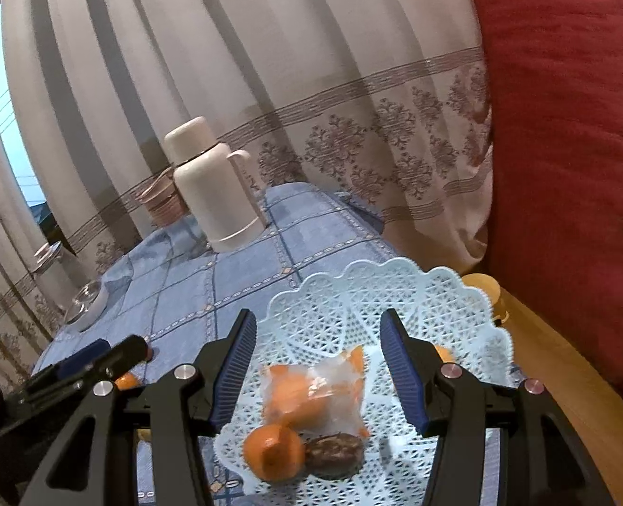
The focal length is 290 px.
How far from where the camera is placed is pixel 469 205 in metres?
0.882

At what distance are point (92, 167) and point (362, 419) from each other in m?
0.821

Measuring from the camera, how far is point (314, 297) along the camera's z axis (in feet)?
0.892

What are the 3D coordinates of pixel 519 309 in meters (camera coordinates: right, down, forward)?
(0.795, 0.226, 0.890)

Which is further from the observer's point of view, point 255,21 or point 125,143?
point 125,143

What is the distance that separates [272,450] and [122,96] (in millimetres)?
801

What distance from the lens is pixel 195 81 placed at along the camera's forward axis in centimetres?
55.2

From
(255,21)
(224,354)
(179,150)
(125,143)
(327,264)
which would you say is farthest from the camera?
(125,143)

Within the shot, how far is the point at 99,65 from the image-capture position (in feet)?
1.555

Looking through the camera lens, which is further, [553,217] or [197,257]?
[553,217]

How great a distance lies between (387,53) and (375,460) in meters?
0.833

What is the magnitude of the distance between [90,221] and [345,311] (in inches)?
29.66

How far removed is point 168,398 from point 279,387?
143 millimetres

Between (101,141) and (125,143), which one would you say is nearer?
(101,141)

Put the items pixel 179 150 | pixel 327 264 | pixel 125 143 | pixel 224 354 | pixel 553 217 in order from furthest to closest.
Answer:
pixel 553 217 → pixel 125 143 → pixel 179 150 → pixel 327 264 → pixel 224 354

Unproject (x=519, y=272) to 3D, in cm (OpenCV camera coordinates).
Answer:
(77.0, 7.9, 87.8)

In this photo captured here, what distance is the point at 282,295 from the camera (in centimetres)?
26.8

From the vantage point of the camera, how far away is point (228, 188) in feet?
1.591

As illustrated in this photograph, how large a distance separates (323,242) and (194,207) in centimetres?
25.2

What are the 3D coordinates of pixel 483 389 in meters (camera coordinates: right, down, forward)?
(0.049, 0.039, 0.065)

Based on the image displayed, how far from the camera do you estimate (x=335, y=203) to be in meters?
0.546

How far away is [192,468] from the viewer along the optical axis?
0.046 m

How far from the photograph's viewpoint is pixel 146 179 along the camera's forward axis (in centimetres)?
63.3
